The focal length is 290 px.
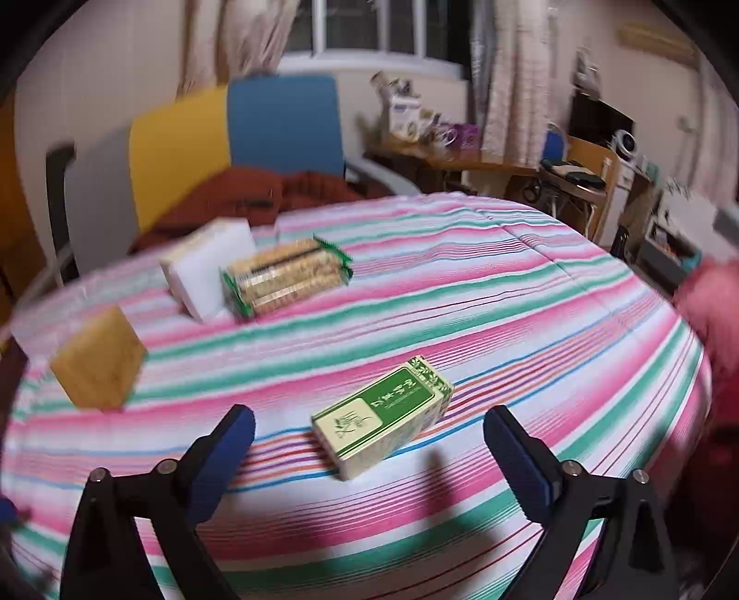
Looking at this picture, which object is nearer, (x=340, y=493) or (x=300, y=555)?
(x=300, y=555)

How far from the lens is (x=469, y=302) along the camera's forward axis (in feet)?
0.822

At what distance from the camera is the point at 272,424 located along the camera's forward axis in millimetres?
161

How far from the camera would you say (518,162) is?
1.066 metres

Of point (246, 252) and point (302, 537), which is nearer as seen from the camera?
point (302, 537)

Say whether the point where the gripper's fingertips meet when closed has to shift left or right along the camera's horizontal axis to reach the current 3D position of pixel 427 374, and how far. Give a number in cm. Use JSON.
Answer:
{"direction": "right", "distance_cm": 3.1}

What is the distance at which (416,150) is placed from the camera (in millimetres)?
861

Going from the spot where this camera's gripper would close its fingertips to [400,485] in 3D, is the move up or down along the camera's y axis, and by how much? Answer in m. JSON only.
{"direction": "down", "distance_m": 0.049}

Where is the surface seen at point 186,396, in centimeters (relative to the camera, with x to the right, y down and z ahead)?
(-13.2, 5.3, 17.2)

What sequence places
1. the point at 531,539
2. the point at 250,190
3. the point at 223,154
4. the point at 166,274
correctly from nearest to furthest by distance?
the point at 531,539 < the point at 166,274 < the point at 250,190 < the point at 223,154

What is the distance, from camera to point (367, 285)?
0.271 m

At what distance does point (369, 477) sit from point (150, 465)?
144mm

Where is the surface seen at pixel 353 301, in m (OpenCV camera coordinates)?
(-0.013, -0.020, 0.253)

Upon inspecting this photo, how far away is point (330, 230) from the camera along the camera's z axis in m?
0.367

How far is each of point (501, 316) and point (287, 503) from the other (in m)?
0.222

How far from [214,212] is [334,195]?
22.5 cm

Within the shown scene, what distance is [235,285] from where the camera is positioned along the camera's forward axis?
219 millimetres

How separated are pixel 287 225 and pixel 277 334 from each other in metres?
0.224

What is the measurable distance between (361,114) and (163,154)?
2.746 ft

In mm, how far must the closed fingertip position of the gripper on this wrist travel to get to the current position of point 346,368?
69

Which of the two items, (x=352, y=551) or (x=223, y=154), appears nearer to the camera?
(x=352, y=551)

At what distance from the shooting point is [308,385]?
18.4 centimetres

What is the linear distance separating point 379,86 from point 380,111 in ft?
0.636

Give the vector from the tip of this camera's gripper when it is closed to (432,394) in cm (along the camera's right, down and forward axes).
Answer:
(3.2, 0.0, 1.3)

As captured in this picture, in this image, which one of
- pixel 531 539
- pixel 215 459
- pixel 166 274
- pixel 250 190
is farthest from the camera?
pixel 250 190

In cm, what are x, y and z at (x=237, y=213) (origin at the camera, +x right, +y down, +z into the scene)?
(-19.4, -16.3, 36.7)

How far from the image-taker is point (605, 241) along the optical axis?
1388 mm
